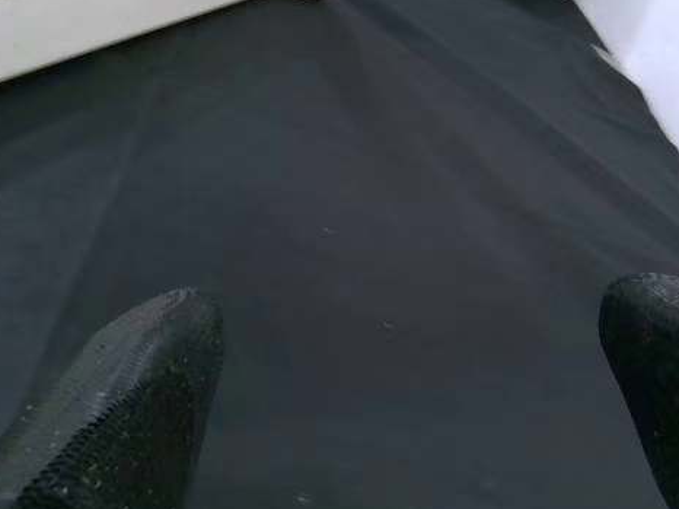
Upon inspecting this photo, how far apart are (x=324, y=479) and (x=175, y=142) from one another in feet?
0.501

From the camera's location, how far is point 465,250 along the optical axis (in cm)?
29.4

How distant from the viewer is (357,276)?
0.248 meters

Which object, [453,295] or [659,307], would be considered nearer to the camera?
[659,307]

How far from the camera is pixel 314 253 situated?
9.71 inches

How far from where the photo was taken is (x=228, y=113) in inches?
11.19

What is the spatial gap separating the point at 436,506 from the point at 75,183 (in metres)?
0.171

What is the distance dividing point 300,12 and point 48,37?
17.7cm

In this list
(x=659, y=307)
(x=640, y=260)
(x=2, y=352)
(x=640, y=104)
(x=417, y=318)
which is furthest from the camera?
(x=640, y=104)

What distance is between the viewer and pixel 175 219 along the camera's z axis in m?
0.228

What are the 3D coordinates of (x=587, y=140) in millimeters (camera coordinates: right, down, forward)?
(197, -90, 459)

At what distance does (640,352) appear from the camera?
0.087 metres

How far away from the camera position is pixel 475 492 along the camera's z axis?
20.2 centimetres

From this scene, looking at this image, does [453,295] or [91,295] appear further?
[453,295]

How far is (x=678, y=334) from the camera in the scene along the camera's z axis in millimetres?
78

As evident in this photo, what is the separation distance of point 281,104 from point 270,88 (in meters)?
0.013

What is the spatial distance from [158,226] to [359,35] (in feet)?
0.788

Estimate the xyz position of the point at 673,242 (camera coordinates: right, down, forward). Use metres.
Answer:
(0.241, -0.008, 0.415)

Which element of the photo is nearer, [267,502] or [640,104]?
[267,502]

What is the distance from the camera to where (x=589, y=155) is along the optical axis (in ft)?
1.446

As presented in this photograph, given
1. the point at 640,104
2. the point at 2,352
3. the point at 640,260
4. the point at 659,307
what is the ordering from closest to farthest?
the point at 659,307 < the point at 2,352 < the point at 640,260 < the point at 640,104

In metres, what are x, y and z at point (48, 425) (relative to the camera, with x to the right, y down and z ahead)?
(-0.031, 0.018, 0.065)

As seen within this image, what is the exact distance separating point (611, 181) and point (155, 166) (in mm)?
333
